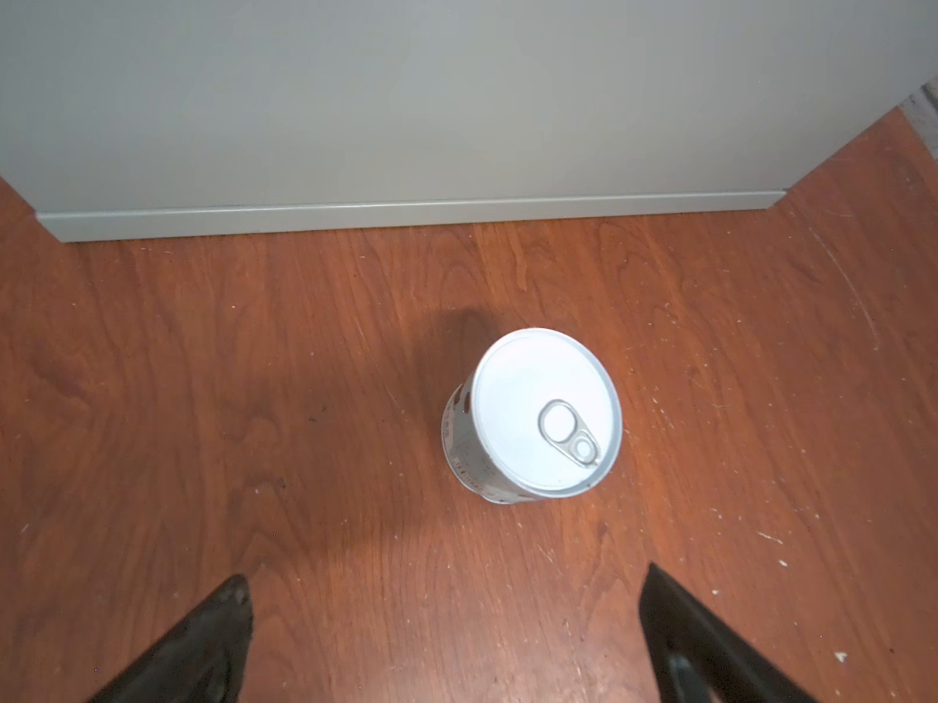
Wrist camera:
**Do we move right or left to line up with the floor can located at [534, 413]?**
right

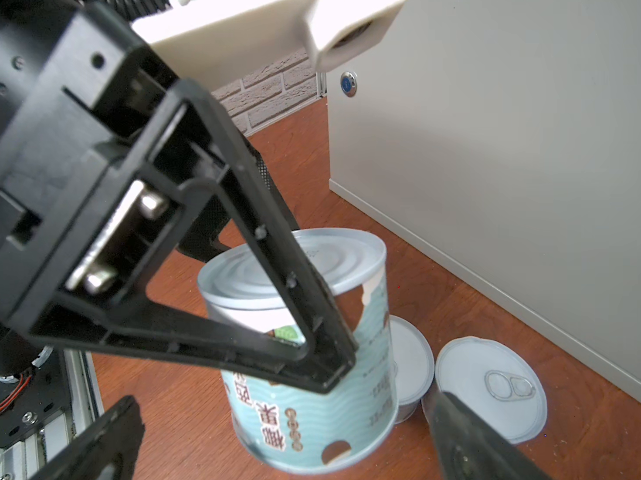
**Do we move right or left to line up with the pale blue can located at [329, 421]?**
right

